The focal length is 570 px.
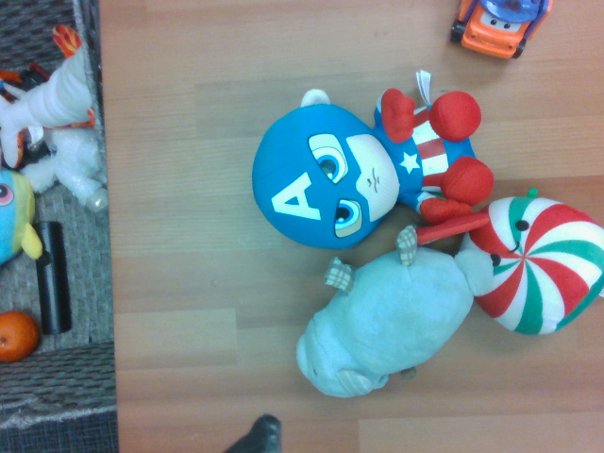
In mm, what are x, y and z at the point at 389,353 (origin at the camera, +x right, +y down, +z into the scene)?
(56, 86, 372)

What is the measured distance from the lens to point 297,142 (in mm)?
372

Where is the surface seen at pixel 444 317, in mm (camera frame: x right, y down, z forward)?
(90, 62, 365)

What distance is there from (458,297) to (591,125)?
189 mm

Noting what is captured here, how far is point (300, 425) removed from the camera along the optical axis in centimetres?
44.8

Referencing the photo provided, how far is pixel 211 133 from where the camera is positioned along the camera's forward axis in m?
0.457

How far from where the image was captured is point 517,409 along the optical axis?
0.437 meters

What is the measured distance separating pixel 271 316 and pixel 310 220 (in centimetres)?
11.0

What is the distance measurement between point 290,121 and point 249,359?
0.632 feet

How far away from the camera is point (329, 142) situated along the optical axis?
37.1 cm

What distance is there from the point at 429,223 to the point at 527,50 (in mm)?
153

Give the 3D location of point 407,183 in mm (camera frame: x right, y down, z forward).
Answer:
(73, -26, 400)

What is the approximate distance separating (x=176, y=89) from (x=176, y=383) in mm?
234

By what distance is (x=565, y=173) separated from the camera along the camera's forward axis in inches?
17.43

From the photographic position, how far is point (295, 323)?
1.482ft

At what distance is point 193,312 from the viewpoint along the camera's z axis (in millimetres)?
456

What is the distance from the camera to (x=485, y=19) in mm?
415

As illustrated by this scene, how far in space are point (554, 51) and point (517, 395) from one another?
0.265 meters
